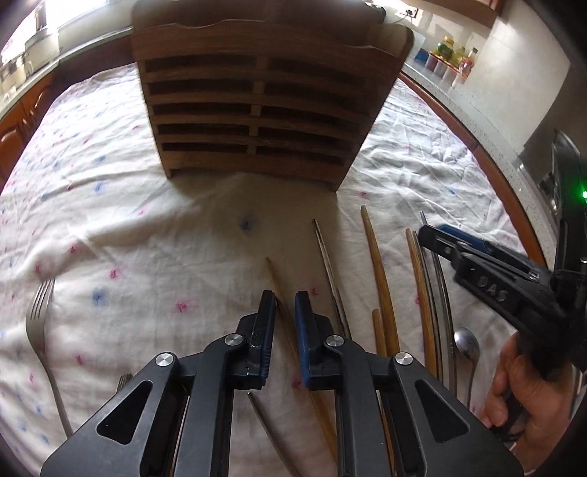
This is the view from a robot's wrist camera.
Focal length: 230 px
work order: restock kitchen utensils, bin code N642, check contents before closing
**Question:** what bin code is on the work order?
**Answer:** bin code N642

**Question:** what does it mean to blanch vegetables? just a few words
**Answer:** boil briefly, then cool in ice water

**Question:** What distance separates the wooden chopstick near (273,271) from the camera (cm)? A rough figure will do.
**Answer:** 14

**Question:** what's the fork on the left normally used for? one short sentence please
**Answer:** it's used for picking up food and eating it.

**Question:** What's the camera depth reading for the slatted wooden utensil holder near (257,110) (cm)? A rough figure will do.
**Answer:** 11

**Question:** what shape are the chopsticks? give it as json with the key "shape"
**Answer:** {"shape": "long and thin"}

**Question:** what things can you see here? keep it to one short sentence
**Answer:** there's a slatted wooden holder, some chopsticks, forks, a spoon, a patterned white cloth, a hand and a black gripper.

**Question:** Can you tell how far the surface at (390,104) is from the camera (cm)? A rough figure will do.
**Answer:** 31

